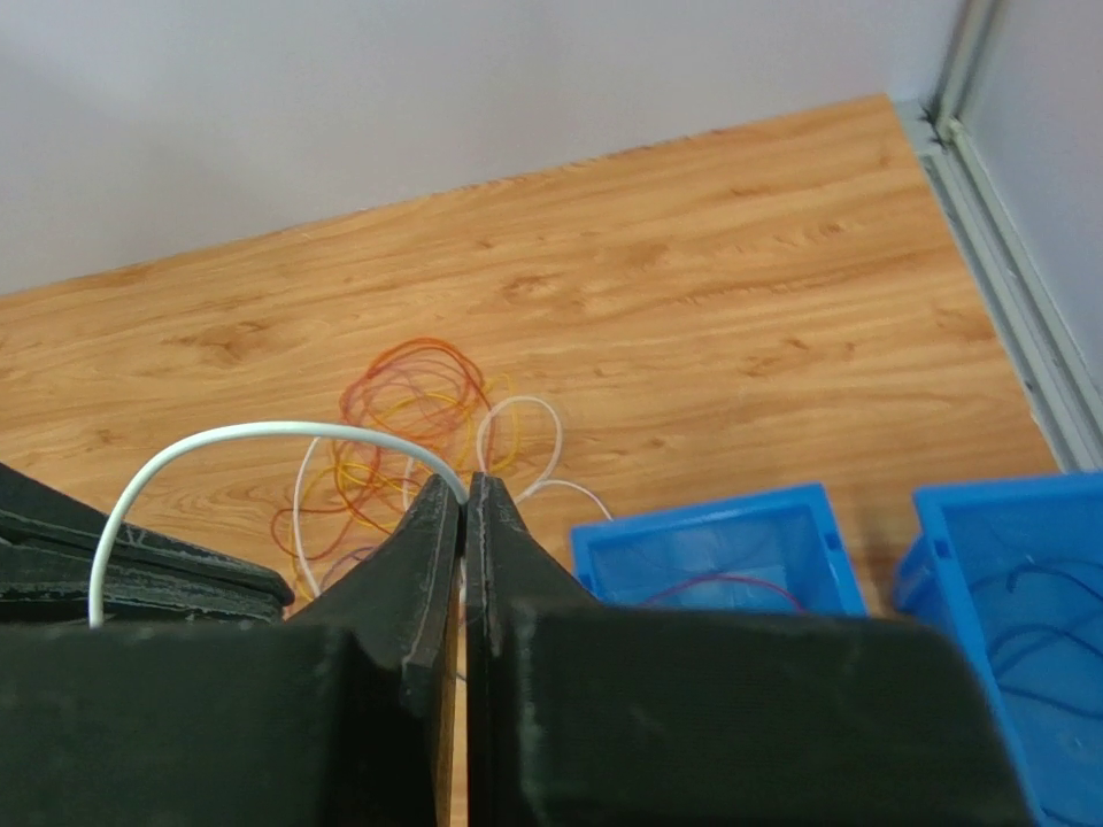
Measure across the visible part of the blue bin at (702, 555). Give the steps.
Real span ~ 15.3 cm
Edges: (571, 540), (843, 550)
Apparent span = sqrt((843 - 571)**2 + (550 - 540)**2) = 272 px
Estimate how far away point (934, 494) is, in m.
0.41
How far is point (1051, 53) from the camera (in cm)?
55.5
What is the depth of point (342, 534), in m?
0.63
